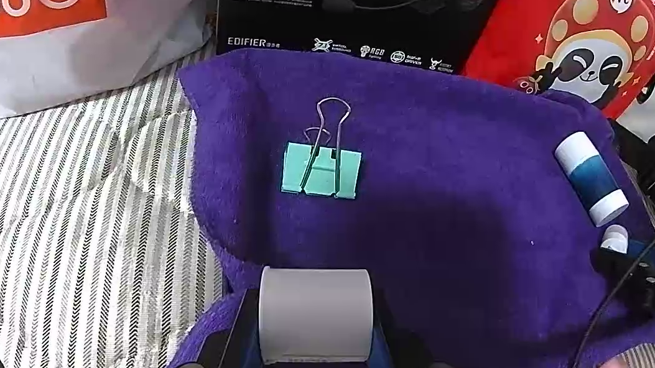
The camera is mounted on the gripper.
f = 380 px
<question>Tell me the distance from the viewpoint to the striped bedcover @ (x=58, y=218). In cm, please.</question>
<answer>17.8 centimetres.</answer>
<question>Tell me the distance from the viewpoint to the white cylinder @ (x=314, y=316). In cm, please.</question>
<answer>10.0 centimetres.</answer>
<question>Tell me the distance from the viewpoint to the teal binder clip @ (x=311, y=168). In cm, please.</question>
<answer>20.4 centimetres.</answer>
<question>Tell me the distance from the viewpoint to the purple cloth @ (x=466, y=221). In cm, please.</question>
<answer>22.4 centimetres.</answer>
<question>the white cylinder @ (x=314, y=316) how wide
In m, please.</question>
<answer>0.031 metres.</answer>
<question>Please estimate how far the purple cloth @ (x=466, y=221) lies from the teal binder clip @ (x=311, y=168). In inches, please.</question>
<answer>4.1 inches.</answer>
